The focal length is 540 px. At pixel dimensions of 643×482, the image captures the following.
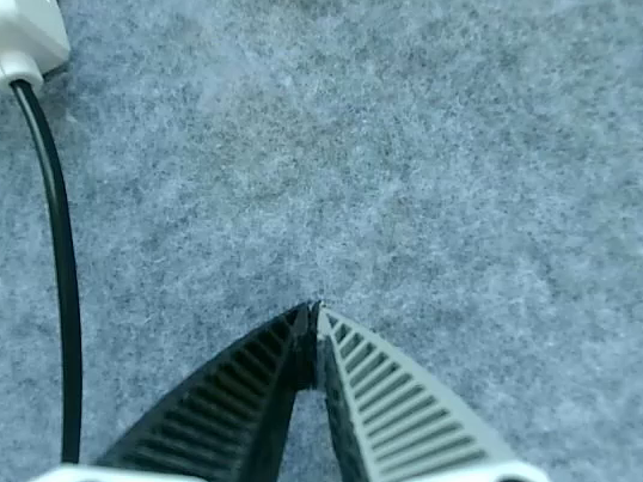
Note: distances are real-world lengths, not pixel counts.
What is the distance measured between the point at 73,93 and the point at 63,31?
0.64 inches

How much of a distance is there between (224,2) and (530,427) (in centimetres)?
12.4

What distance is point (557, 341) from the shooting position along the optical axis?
0.117m

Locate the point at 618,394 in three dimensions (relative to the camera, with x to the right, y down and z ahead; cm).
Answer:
(6.3, 3.3, 11.4)

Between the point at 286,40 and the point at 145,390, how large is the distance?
0.310 feet

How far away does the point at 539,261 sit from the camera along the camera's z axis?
118 millimetres

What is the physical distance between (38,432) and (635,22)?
6.93 inches

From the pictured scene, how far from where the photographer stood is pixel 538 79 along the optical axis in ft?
0.393

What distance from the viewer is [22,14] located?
0.414 ft

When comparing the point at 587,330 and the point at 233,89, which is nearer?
the point at 587,330

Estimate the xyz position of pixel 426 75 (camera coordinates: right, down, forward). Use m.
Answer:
(0.024, -0.038, 0.125)

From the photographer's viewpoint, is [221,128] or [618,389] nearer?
[618,389]

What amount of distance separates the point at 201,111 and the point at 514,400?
101 mm

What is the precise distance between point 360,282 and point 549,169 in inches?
1.94

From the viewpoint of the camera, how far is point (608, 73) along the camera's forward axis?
0.383 ft

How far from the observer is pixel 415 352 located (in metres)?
0.124

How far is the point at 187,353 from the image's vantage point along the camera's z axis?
0.137 meters

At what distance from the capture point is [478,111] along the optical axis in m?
0.123

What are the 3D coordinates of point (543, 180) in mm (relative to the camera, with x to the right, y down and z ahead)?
(49, -13, 119)

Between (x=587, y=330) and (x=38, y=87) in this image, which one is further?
(x=38, y=87)

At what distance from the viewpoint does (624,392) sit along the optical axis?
11.3 centimetres
